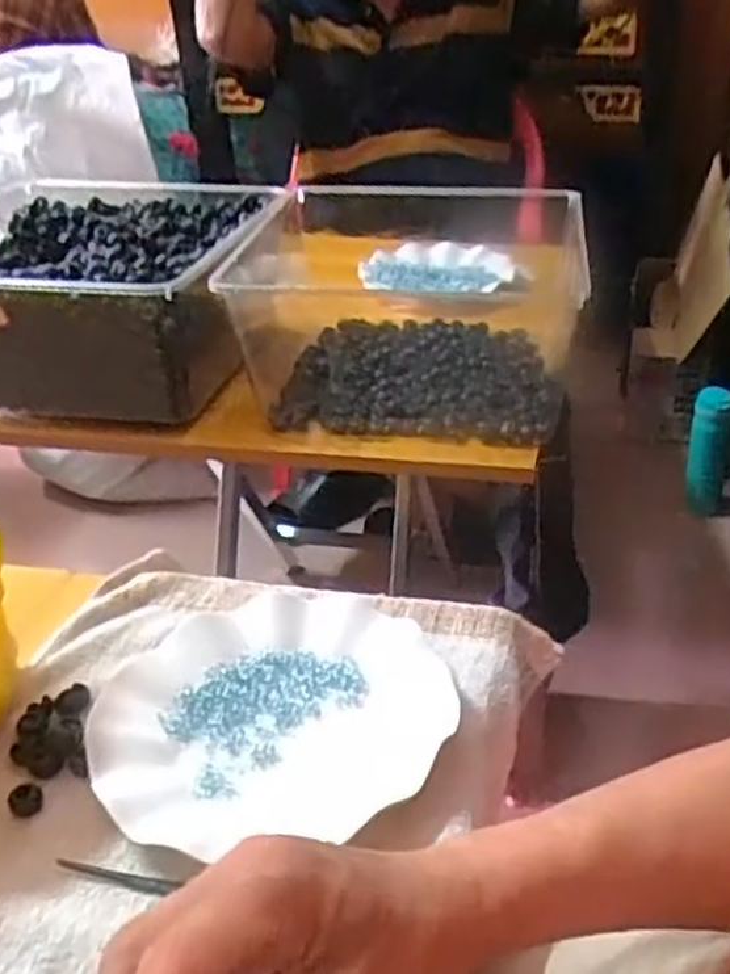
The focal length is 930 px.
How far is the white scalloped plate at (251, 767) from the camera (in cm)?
50.5
